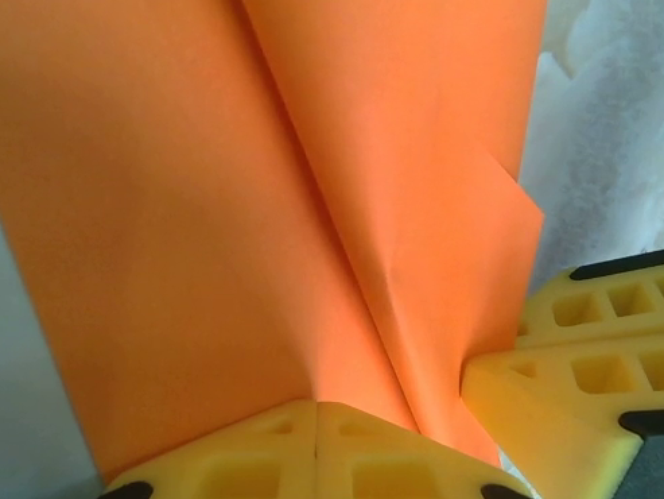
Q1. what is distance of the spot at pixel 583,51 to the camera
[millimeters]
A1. The depth is 125 mm.

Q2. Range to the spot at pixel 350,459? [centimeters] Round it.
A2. 7 cm from the camera.

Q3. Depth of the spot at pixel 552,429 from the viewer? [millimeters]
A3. Approximately 92 mm.

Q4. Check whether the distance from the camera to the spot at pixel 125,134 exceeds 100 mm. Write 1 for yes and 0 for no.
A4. 0

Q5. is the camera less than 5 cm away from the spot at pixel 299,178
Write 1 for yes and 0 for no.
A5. 0

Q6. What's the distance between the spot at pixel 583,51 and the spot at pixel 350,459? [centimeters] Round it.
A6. That's roughly 11 cm.

